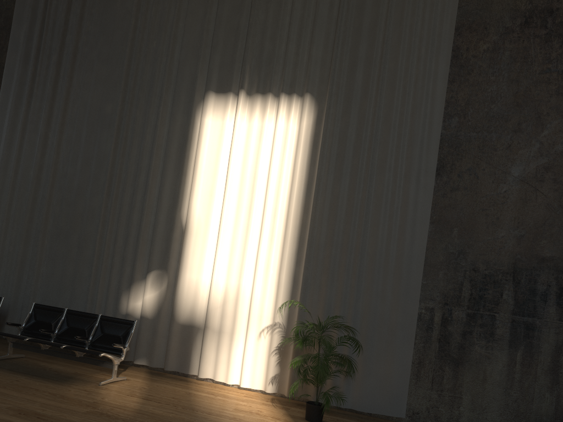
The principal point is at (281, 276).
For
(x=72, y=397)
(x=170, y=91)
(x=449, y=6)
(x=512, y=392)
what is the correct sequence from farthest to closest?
(x=170, y=91), (x=449, y=6), (x=512, y=392), (x=72, y=397)

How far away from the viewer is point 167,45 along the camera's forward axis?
7.83 metres

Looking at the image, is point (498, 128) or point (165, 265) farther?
point (165, 265)

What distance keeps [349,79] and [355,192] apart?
1.67 m

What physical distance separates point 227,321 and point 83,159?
3762 mm

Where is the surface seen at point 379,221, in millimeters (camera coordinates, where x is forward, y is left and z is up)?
(6618, -1337, 748)

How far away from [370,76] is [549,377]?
4660 mm

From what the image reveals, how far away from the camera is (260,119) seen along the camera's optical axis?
23.9ft

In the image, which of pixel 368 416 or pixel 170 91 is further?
pixel 170 91

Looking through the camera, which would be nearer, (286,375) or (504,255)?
(504,255)

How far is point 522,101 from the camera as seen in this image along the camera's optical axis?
6.38 metres

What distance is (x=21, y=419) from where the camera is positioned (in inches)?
178

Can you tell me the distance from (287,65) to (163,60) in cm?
214

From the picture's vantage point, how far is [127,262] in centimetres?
772

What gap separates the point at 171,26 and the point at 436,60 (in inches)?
167

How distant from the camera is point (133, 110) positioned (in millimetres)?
7944

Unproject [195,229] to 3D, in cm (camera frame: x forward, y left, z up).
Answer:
(744, 132, 71)

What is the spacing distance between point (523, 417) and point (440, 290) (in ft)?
6.21

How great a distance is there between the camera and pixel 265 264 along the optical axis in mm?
7072

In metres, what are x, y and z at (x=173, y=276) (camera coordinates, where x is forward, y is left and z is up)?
(7.54, 1.69, 0.00)

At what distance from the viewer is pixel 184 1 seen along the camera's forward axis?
784cm

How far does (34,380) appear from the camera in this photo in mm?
6004

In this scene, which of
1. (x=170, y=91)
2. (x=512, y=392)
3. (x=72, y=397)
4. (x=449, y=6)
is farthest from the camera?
(x=170, y=91)
